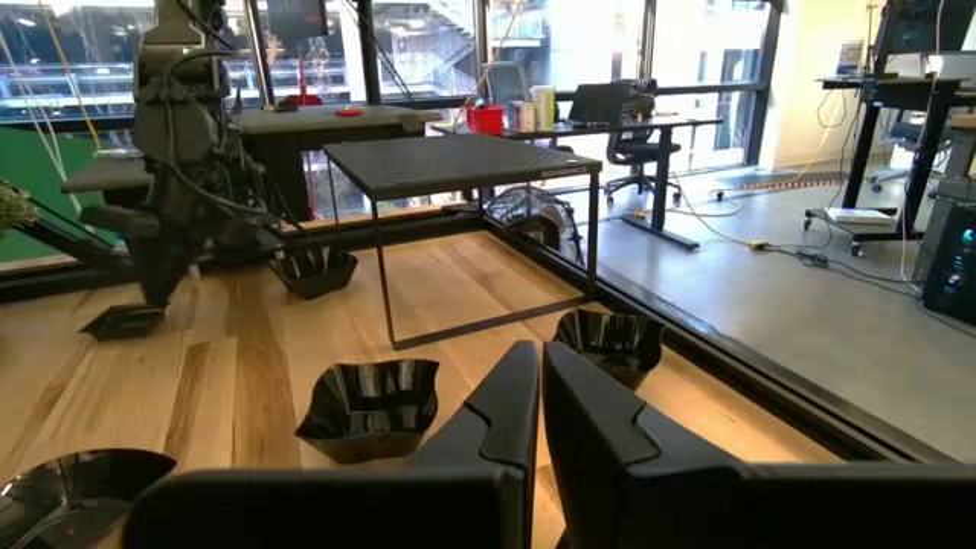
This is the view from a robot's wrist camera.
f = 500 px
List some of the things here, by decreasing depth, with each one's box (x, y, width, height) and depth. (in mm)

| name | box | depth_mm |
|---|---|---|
| black office chair | [871, 110, 84, 88] | 3946 |
| black office chair | [604, 133, 78, 71] | 3580 |
| computer monitor | [567, 81, 63, 43] | 2802 |
| computer monitor | [483, 61, 48, 46] | 2757 |
| standing desk | [432, 116, 291, 134] | 2708 |
| standing desk | [804, 76, 170, 180] | 2616 |
| red basket | [467, 105, 36, 31] | 2345 |
| standing desk | [230, 105, 211, 116] | 1042 |
| black plastic bowl | [270, 247, 88, 53] | 597 |
| standing desk | [323, 134, 279, 217] | 479 |
| black plastic bowl | [554, 310, 111, 80] | 419 |
| black plastic bowl | [296, 360, 143, 104] | 357 |
| black plastic bowl | [0, 450, 175, 97] | 295 |

